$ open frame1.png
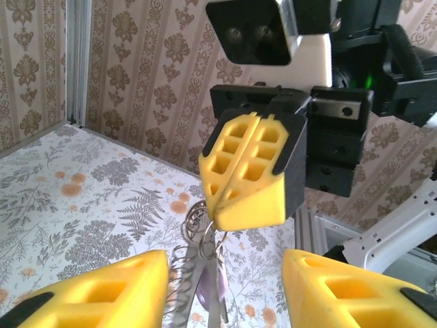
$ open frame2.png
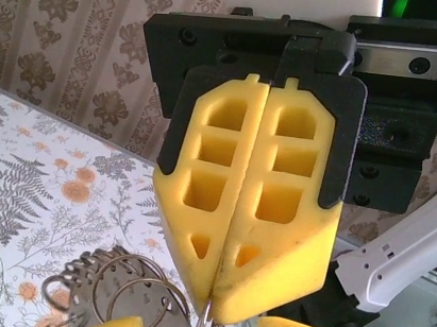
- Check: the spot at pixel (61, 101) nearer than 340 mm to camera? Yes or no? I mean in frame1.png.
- No
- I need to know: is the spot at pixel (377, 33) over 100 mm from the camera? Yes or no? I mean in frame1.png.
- Yes
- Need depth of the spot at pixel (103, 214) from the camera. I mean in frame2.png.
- 579 mm
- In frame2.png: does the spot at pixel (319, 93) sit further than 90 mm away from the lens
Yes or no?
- Yes
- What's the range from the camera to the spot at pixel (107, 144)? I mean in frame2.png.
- 695 mm
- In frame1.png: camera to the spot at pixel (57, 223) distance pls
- 504 mm
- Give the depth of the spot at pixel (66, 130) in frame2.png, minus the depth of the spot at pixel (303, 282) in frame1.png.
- 601 mm
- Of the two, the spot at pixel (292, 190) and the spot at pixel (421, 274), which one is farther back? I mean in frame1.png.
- The spot at pixel (421, 274)
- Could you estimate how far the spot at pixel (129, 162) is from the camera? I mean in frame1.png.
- 714 mm
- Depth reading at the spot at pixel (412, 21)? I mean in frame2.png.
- 135 mm
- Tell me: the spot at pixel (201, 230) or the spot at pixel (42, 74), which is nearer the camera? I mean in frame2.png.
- The spot at pixel (201, 230)
